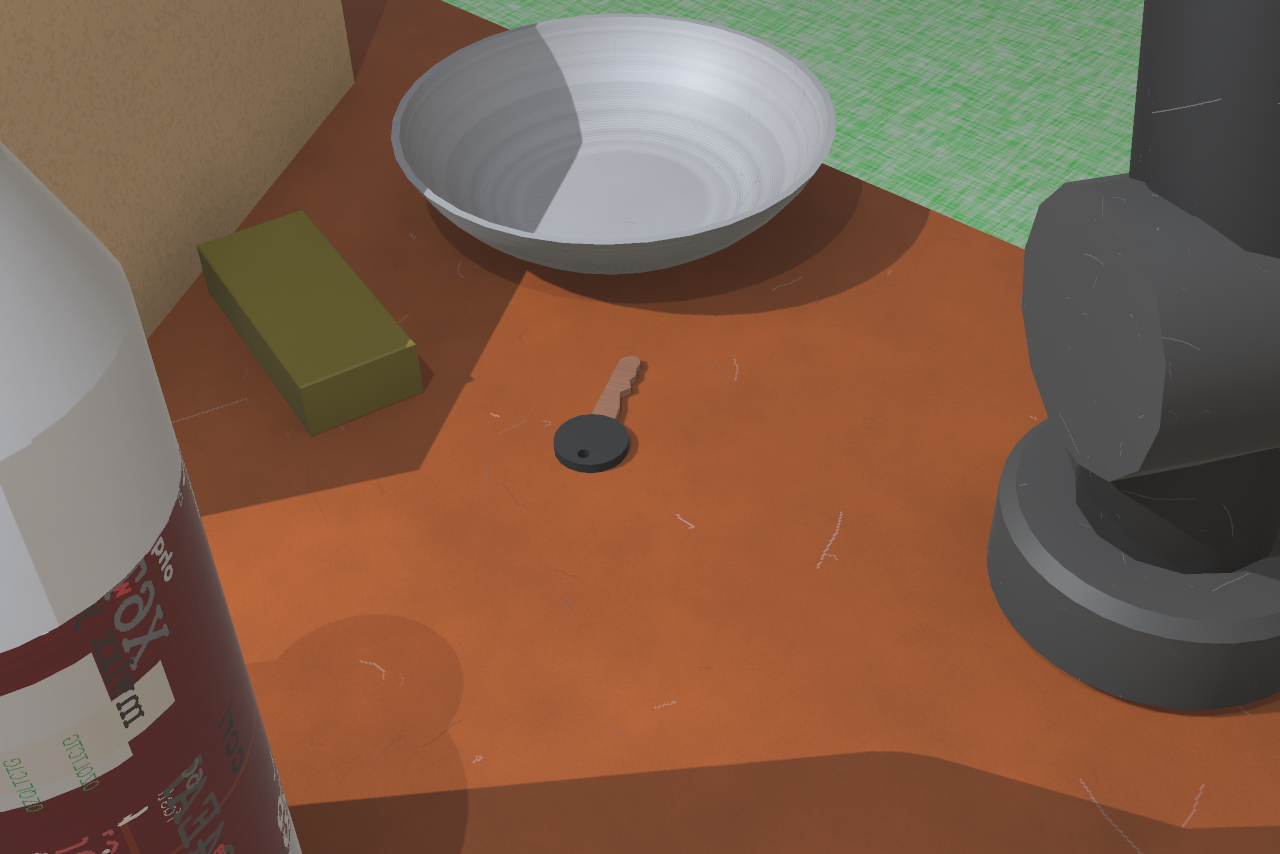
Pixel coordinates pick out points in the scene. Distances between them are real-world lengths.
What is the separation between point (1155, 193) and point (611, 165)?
29.6cm

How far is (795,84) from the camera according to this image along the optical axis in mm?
593

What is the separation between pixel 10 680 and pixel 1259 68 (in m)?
0.270

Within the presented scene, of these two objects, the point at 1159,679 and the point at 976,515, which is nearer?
the point at 1159,679

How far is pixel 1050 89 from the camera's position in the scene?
2.247 m

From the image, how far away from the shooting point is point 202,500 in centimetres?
47.9

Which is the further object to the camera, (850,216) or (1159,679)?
(850,216)

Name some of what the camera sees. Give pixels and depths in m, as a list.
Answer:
- block [310,321]: 0.511 m

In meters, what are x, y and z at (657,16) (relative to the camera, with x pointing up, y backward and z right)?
(0.168, -0.626, 0.007)

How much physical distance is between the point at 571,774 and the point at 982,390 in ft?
0.660

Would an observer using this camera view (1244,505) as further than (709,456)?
No

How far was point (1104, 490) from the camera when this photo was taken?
1.321 ft

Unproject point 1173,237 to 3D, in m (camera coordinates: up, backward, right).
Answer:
(0.042, -0.341, 0.119)

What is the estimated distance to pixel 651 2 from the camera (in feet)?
8.144

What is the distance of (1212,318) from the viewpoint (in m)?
0.337

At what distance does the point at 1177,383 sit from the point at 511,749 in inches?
7.59

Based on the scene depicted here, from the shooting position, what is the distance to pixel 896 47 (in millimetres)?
2352

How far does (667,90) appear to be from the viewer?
627 millimetres
